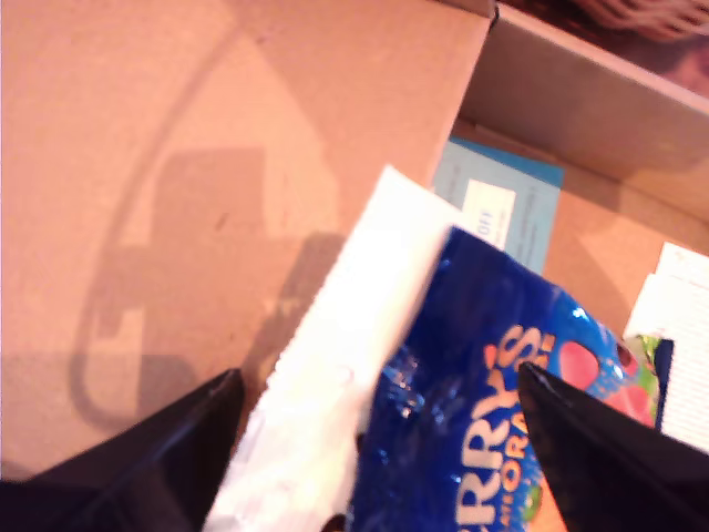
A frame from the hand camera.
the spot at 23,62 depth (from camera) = 127 millimetres.
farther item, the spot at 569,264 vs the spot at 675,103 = The spot at 569,264.
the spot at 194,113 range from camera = 132 millimetres.
